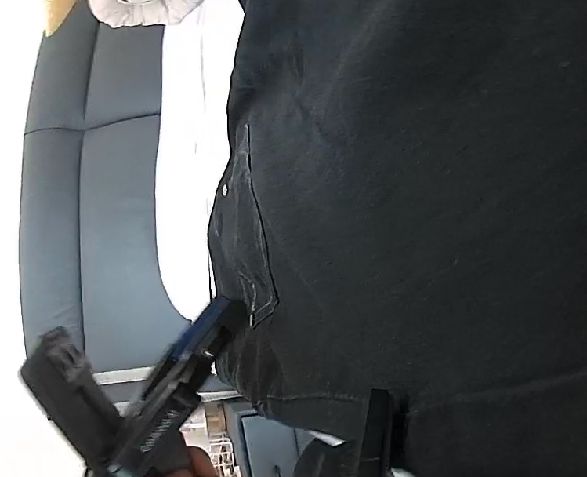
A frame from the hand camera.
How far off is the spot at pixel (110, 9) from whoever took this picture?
142 cm.
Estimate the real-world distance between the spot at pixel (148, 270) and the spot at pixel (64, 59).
110 cm.
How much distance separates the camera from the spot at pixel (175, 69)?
159 cm.
